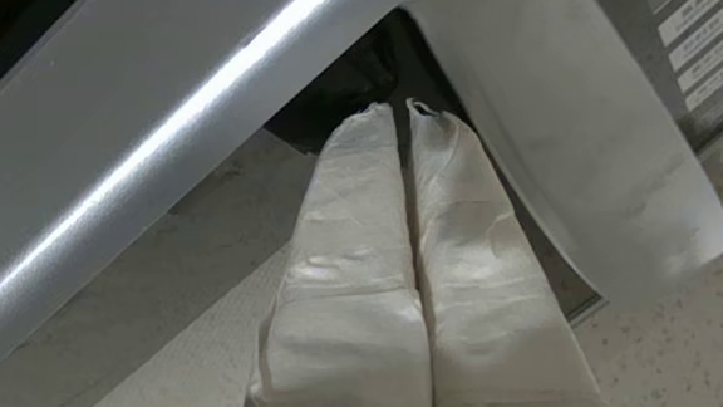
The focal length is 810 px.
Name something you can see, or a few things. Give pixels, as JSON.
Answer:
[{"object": "curved silver handle", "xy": [217, 88]}]

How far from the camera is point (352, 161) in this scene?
0.354 feet

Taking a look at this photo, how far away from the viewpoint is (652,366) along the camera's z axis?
0.33 metres

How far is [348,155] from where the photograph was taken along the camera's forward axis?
109mm

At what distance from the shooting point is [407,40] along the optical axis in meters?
0.11

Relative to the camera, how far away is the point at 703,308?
32.7cm
